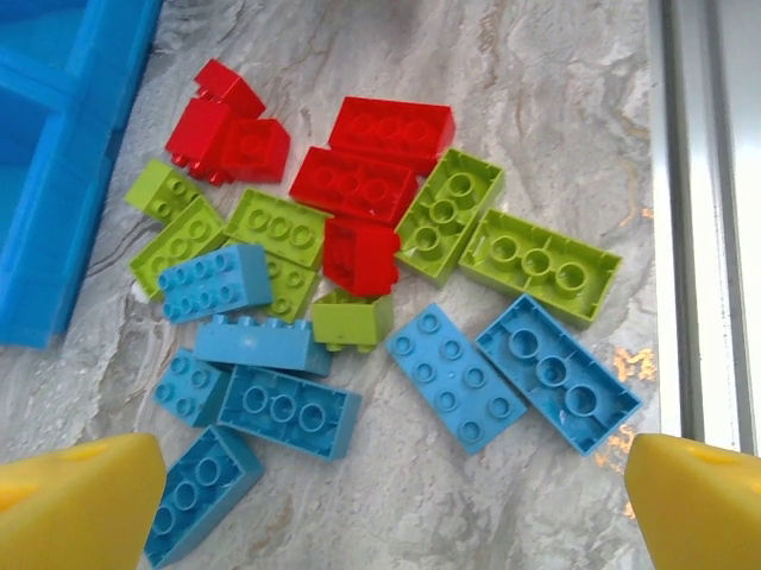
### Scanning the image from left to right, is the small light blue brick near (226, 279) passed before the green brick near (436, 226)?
yes

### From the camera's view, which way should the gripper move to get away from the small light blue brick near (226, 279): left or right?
right

